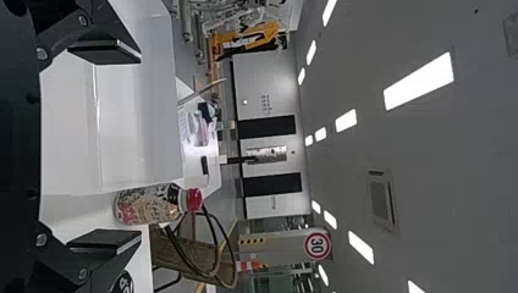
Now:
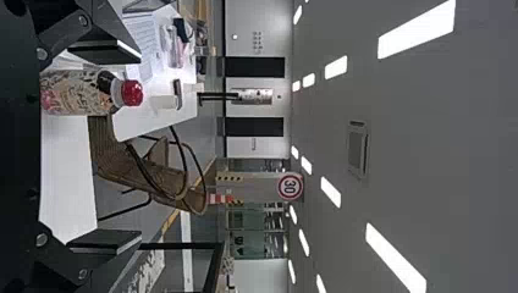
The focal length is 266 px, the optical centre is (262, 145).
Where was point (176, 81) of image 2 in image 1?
[203, 157]
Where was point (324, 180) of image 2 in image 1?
[351, 234]
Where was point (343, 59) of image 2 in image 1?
[352, 112]
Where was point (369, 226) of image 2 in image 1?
[411, 284]
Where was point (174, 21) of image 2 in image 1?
[199, 106]
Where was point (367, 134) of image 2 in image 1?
[389, 184]
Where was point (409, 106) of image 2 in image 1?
[427, 152]
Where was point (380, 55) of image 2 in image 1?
[387, 107]
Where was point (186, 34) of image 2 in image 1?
[209, 115]
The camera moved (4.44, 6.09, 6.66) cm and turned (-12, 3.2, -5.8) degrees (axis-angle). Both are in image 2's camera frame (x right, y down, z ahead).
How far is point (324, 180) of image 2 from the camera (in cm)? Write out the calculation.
Same point in image 1: (351, 234)
Lens distortion: small
Without the rotation = (351, 234) rotated by (12, -3.2, 5.8) degrees = (325, 182)
Disparity in y = 182 − 180 = 2 px, too small to triangulate
Estimated depth ≈ 549.4 cm
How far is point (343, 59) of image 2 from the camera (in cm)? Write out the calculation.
Same point in image 1: (352, 112)
Lens distortion: small
Without the rotation = (352, 112) rotated by (12, -3.2, 5.8) degrees = (345, 63)
Disparity in y = 63 − 59 = 4 px, too small to triangulate
Estimated depth ≈ 437.0 cm
